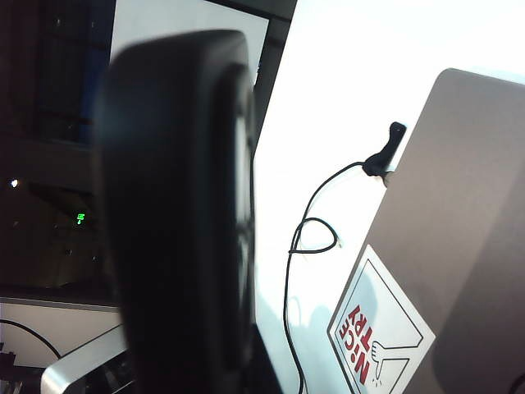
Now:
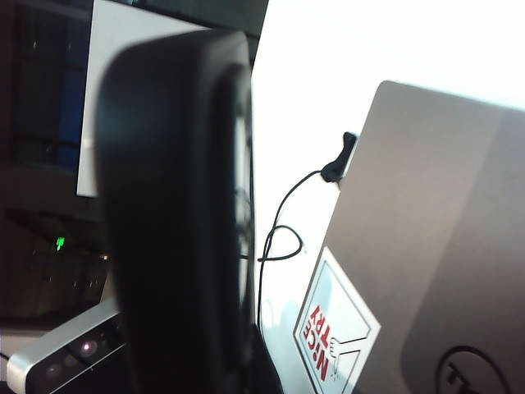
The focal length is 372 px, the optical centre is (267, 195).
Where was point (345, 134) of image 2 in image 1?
[393, 124]
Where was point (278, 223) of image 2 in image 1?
[309, 215]
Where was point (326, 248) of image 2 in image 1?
[368, 246]
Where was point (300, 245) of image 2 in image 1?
[335, 239]
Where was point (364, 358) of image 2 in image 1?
[414, 367]
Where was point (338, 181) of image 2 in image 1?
[383, 176]
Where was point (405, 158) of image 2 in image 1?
[474, 158]
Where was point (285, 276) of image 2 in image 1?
[317, 269]
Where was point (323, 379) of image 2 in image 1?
[363, 383]
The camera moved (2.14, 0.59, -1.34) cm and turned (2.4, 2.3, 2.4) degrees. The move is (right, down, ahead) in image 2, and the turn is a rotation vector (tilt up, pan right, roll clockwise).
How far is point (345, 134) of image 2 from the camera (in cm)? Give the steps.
Same point in image 1: (393, 124)
Lens distortion: small
With the camera's turn undone = (393, 124) rotated by (-2.4, -2.3, -2.4) degrees = (373, 136)
Parallax in x = 373 - 345 = 28 px
Pixels from centre = 373 - 267 = 106 px
Depth = (focal length × move right - pixels from centre × move ahead) / parallax = (372 × 2.14 - 106 × (-1.34)) / 28 = (796.08 - (-142.04)) / 28 = 938.12 / 28 = 33.5 cm
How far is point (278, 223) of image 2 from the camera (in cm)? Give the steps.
Same point in image 1: (309, 215)
Lens distortion: small
With the camera's turn undone = (309, 215) rotated by (-2.4, -2.3, -2.4) degrees = (295, 229)
Parallax in x = 295 - 278 = 17 px
Pixels from centre = 295 - 267 = 28 px
Depth = (focal length × move right - pixels from centre × move ahead) / parallax = (372 × 2.14 - 28 × (-1.34)) / 17 = (796.08 - (-37.52)) / 17 = 833.6 / 17 = 49.0 cm
